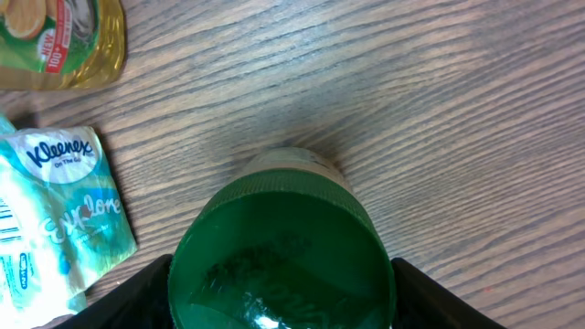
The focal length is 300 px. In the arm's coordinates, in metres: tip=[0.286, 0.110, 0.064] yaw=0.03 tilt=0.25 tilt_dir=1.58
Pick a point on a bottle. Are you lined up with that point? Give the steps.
Bottle: pixel (61, 35)
Going straight down, the gripper lands at: (289, 272)
Offset right in the picture ≈ -0.089 m
Offset up in the picture ≈ 0.079 m
Picture right, in the arm's axes = (cos(yaw), sin(yaw)) = (cos(0.03), sin(0.03)) = (1.000, 0.030)
Picture up, in the arm's axes = (-sin(yaw), cos(yaw)) = (-0.030, 1.000)
Move = offset right × picture right + offset up × picture up = -0.089 × (1.000, 0.030) + 0.079 × (-0.030, 1.000) = (-0.091, 0.076) m
Goal = tip + move = (0.286, 0.110) + (-0.091, 0.076) = (0.195, 0.186) m
Distance to move = √((-0.091)² + 0.076²) = 0.119 m
Lined up (within 0.02 m)? 0.119 ≥ 0.02, so no
